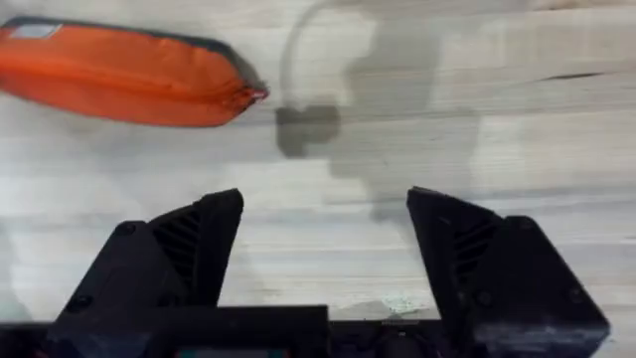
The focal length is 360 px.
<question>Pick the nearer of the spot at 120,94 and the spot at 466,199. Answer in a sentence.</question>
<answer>Of the spot at 120,94 and the spot at 466,199, nearest the camera position is the spot at 120,94.</answer>
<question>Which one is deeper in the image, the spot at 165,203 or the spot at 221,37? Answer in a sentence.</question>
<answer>Of the two, the spot at 221,37 and the spot at 165,203, the farther is the spot at 165,203.</answer>
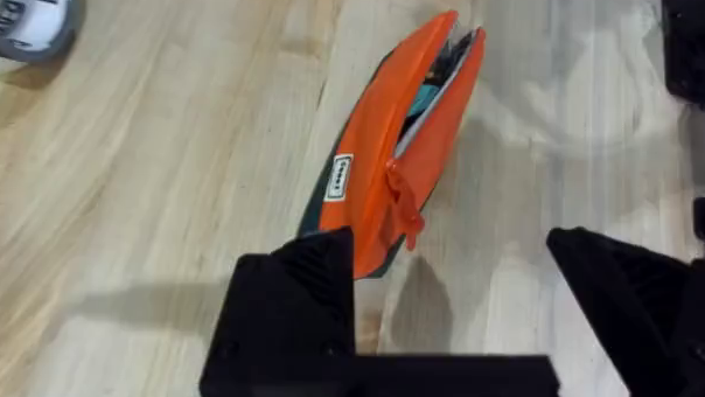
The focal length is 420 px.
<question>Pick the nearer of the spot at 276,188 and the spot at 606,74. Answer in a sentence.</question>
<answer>Of the spot at 276,188 and the spot at 606,74, nearest the camera position is the spot at 276,188.</answer>
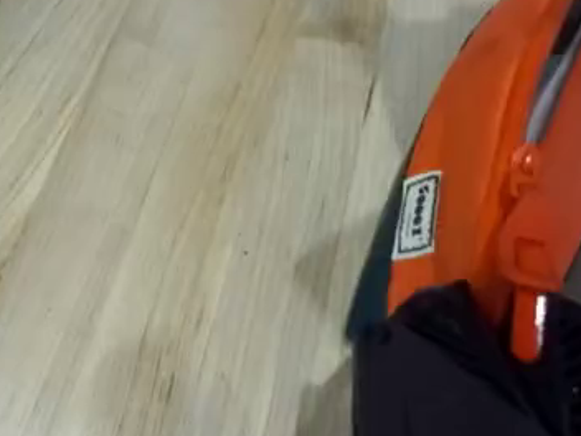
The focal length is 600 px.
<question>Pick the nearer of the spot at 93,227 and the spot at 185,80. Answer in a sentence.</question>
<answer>Of the spot at 93,227 and the spot at 185,80, nearest the camera position is the spot at 93,227.</answer>
